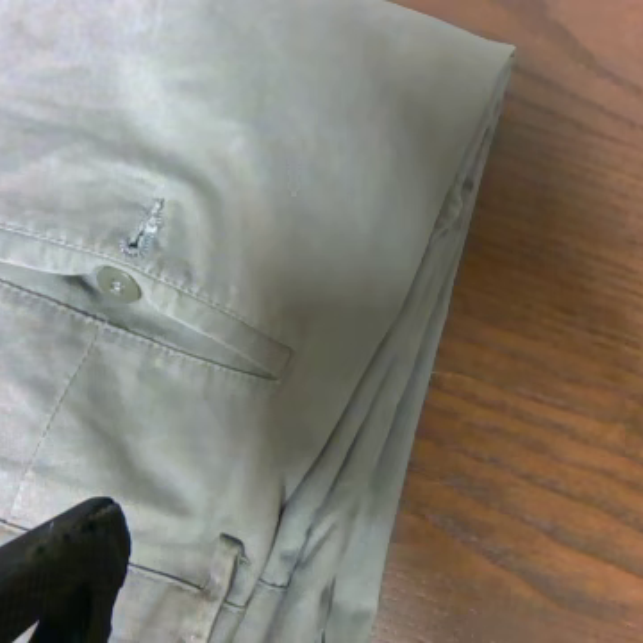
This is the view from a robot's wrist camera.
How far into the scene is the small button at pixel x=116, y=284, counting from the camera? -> 193 mm.
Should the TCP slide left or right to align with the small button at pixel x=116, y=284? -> Left.
